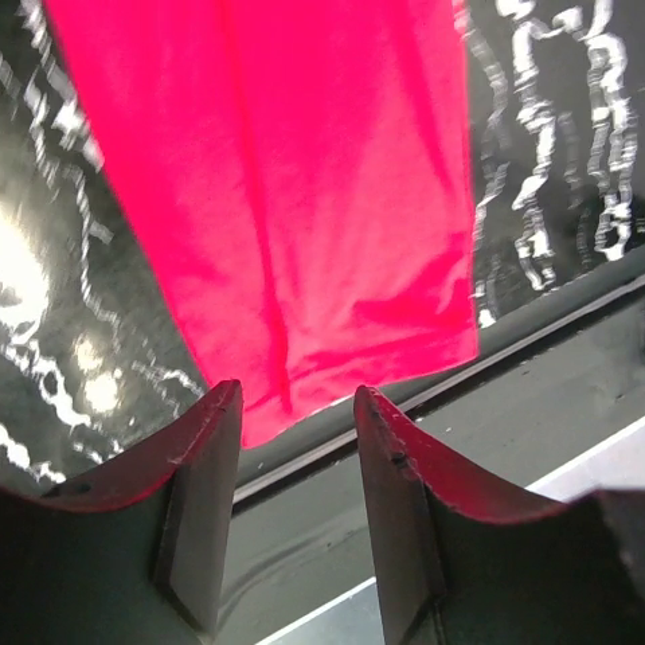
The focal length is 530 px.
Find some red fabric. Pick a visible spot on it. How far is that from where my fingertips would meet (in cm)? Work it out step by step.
Where the fingertips would meet: at (298, 395), depth: about 14.9 cm
Red fabric: at (284, 140), depth: about 23.8 cm
Forward = object depth - fingertip depth = 23.8 - 14.9 = 8.9 cm
Right of the fingertips: about -0.8 cm
Down from the fingertips: about -10.4 cm
Distance = sqrt(forward^2 + right^2 + down^2) = sqrt(8.9^2 + (-0.8)^2 + (-10.4)^2) = 13.7 cm
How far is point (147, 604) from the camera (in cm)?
6.4
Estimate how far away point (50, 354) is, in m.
0.248
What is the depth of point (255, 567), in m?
0.350
